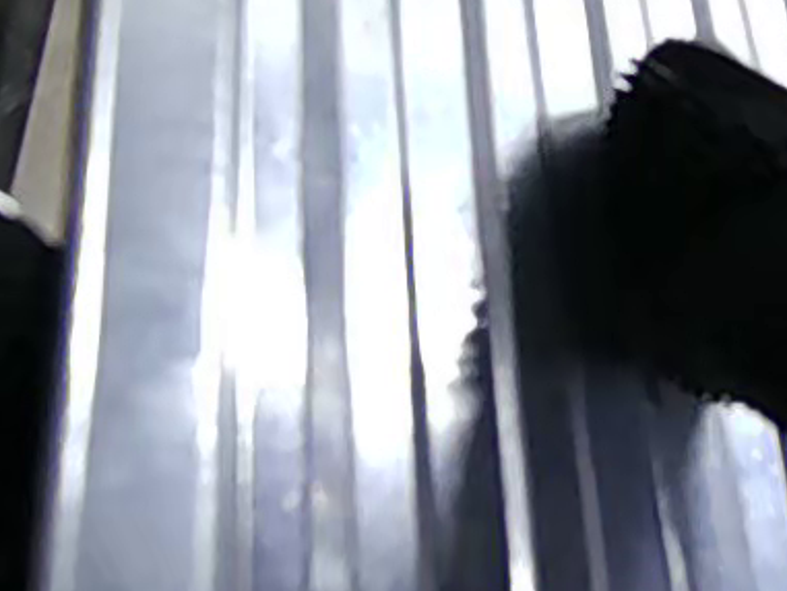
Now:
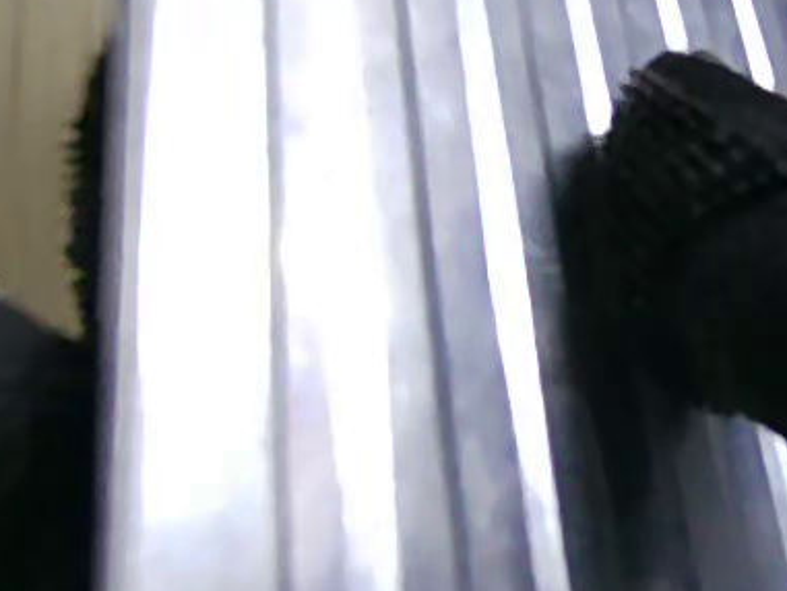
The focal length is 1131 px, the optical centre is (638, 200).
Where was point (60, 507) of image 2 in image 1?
on the gripper
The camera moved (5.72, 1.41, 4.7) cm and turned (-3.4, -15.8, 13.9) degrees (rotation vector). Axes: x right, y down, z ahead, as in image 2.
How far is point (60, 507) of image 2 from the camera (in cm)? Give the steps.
In image 1: it moves with the camera, so can't triangulate
Depth by eye ~ 6.3 cm
